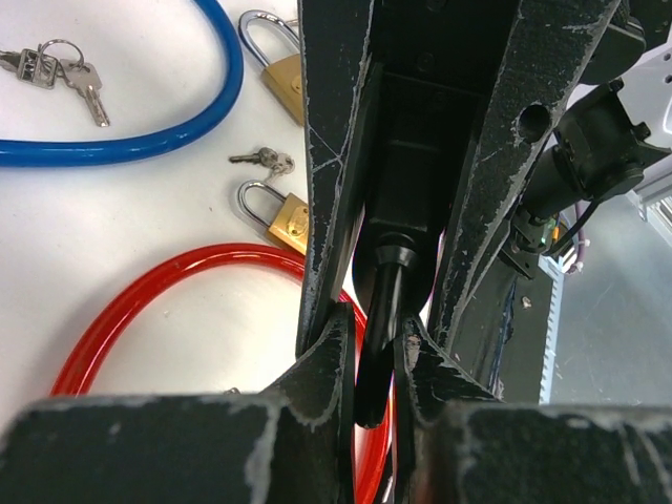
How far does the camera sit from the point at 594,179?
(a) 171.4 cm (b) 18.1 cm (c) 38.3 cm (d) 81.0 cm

c

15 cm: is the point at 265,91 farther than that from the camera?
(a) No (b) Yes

b

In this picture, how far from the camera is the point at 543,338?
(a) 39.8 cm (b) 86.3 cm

a

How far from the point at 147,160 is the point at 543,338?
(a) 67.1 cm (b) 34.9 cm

b

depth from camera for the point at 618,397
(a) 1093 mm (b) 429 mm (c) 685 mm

b

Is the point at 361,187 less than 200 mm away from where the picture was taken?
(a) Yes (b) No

a

